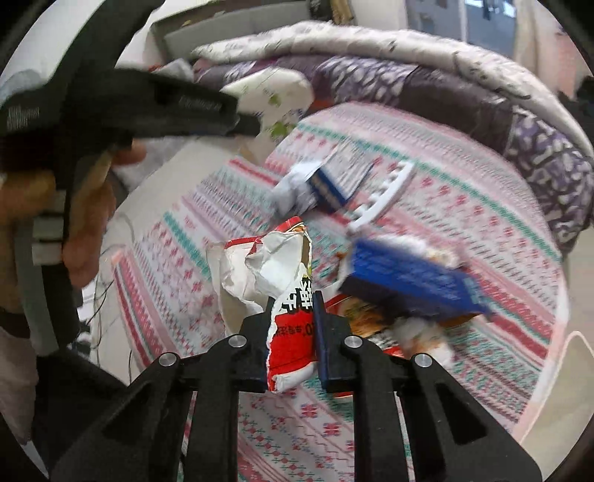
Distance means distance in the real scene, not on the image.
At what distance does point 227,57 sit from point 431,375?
137.8 cm

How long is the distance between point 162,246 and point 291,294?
0.337m

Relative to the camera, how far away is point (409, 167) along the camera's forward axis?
0.974 feet

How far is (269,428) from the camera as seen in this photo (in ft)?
0.549

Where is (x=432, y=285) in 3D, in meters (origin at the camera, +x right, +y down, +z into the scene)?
(0.112, 0.036, 0.165)

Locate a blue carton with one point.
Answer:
(408, 282)

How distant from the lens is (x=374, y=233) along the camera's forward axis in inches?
10.30

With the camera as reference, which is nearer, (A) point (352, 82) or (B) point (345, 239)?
(B) point (345, 239)

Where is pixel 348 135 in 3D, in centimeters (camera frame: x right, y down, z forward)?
(9.6, -20.2, 39.0)

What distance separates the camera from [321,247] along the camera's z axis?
283 millimetres

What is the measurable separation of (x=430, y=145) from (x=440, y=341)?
32.9 cm

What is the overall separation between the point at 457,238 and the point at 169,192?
3.579 feet

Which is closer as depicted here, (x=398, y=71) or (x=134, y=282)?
(x=134, y=282)

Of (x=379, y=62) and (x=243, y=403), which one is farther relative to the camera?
(x=379, y=62)

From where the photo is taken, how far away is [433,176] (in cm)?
29.3

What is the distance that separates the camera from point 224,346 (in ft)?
0.236

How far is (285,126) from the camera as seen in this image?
0.188 metres

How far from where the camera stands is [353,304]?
0.180 metres
